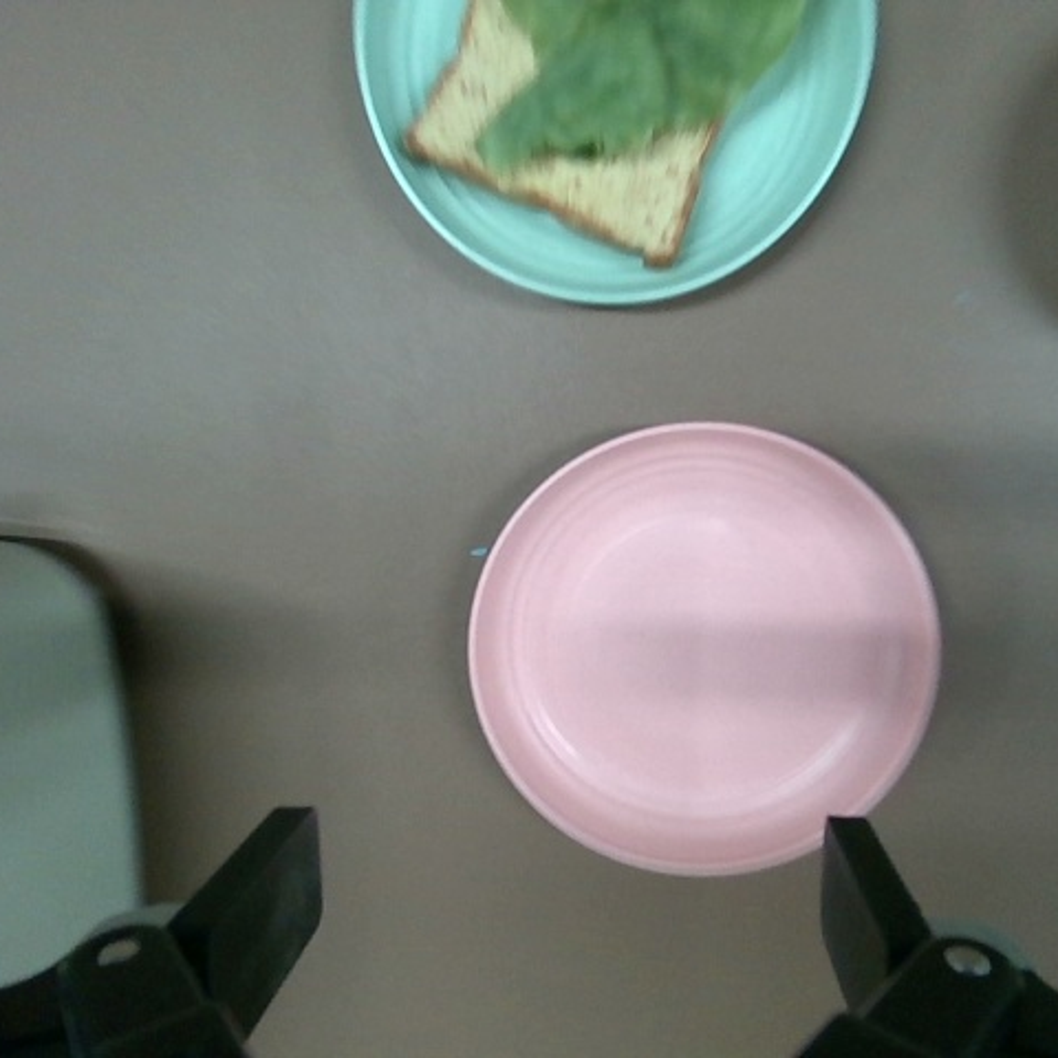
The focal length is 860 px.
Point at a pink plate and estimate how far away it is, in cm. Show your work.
Position in the image: (704, 640)
Endpoints: (470, 649), (937, 649)
Apparent size = 937 - 470 = 467 px
Physical size ~ 20.5 cm
Distance = focal length * physical size / apparent size = 860 * 20.5 / 467 = 37.8 cm
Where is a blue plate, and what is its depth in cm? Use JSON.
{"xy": [783, 142], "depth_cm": 34.4}
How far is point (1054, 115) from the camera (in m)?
0.347
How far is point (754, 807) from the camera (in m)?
0.391
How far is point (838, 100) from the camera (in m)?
0.335
